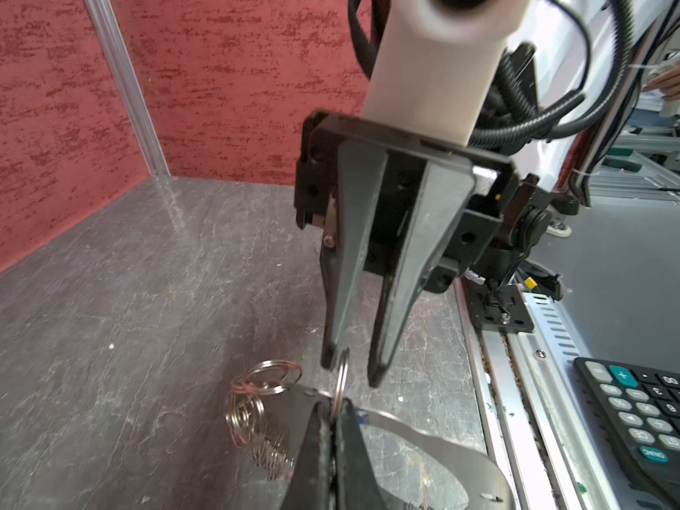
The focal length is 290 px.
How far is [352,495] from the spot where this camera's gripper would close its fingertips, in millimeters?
35

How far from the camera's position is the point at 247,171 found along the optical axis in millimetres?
753

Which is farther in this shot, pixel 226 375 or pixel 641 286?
pixel 641 286

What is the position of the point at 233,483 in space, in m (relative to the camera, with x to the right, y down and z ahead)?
(-0.091, 0.182, 0.243)

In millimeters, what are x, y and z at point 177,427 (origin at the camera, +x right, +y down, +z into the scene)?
(-159, 157, 275)

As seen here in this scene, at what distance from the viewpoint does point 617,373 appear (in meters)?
0.300

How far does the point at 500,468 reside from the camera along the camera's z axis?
0.253 metres

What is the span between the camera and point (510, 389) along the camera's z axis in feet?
1.015

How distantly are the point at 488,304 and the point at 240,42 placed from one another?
657 mm

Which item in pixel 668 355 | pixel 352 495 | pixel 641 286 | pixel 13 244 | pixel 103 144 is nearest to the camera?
pixel 352 495

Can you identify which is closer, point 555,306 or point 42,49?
point 555,306

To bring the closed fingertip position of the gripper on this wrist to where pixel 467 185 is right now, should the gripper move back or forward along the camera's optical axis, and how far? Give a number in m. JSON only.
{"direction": "forward", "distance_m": 0.021}

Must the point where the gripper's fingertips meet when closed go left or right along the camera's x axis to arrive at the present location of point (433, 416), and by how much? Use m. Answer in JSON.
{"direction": "right", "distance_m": 0.095}

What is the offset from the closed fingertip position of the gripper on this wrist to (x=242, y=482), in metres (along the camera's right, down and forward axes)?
(-0.080, 0.132, 0.148)

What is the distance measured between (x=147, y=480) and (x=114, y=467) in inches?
1.39

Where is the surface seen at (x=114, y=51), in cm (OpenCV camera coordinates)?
(-49.7, -42.1, 61.5)

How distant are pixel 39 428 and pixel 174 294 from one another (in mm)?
180

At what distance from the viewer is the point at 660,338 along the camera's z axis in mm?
360

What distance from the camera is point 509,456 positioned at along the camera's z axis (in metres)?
0.266

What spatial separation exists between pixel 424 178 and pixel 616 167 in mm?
941

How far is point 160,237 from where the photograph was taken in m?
0.518

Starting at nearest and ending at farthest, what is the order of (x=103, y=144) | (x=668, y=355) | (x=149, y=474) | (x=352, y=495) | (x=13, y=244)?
(x=352, y=495) → (x=149, y=474) → (x=668, y=355) → (x=13, y=244) → (x=103, y=144)

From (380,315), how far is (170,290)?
0.405 meters

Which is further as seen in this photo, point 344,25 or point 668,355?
point 344,25

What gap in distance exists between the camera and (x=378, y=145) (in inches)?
4.90

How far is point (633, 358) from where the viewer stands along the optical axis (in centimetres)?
33.8

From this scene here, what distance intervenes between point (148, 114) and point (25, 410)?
65.7 cm
